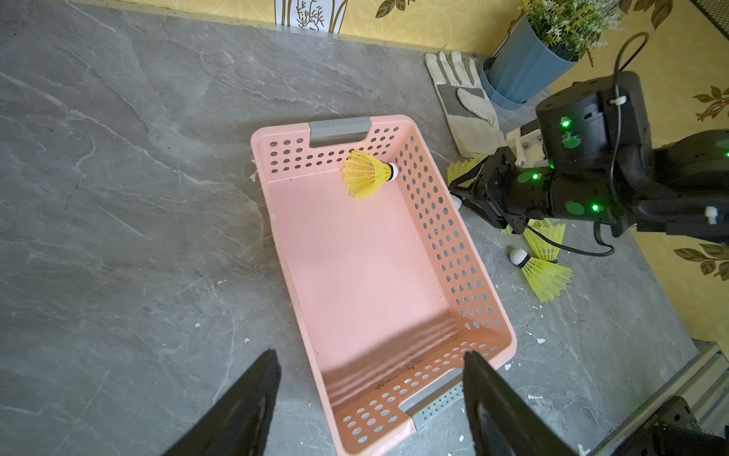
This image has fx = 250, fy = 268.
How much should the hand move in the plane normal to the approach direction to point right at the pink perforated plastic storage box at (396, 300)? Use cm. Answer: right: 3.9 cm, down: 14.9 cm
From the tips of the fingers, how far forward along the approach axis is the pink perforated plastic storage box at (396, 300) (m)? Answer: 0.191 m
